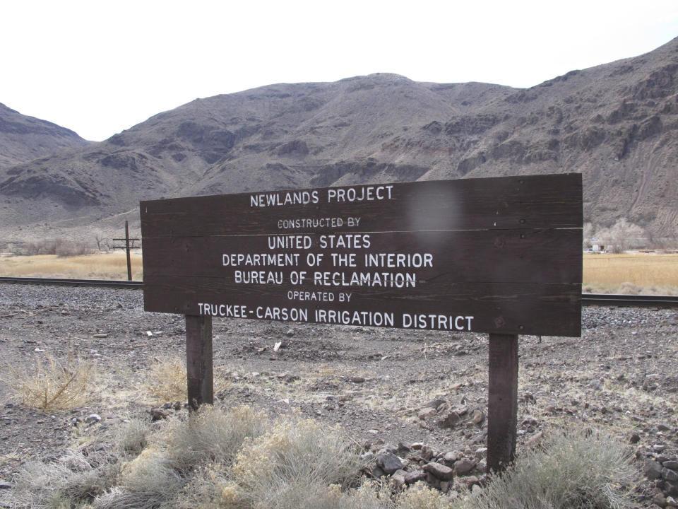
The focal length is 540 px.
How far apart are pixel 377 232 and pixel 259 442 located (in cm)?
173

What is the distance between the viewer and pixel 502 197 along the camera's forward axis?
11.1 feet

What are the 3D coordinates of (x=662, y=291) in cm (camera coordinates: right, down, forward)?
(886, 102, 1483)

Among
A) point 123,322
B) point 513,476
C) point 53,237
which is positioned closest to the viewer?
point 513,476

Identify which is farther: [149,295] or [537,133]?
[537,133]

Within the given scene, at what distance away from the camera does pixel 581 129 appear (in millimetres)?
73625

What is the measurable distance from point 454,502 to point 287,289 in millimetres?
1879

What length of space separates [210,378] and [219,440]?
803mm

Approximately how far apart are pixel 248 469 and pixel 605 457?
7.17ft

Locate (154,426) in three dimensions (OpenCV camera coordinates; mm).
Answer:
(-1702, 1585, 4984)

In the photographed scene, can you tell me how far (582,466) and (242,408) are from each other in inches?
101

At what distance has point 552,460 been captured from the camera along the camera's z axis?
3221 millimetres

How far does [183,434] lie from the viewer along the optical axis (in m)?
4.20

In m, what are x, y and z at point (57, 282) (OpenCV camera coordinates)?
(-9.68, 0.96, 18.61)

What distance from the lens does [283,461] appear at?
3.67 metres

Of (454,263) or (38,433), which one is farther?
(38,433)

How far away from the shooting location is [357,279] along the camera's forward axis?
12.7 feet

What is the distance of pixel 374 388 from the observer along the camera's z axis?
659cm

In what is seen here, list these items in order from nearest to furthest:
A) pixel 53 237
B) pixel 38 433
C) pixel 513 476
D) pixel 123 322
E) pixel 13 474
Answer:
pixel 513 476 → pixel 13 474 → pixel 38 433 → pixel 123 322 → pixel 53 237

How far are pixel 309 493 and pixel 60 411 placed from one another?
3.77 metres

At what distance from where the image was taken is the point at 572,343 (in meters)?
8.31

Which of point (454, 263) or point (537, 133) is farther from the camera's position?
point (537, 133)

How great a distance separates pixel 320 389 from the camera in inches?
259
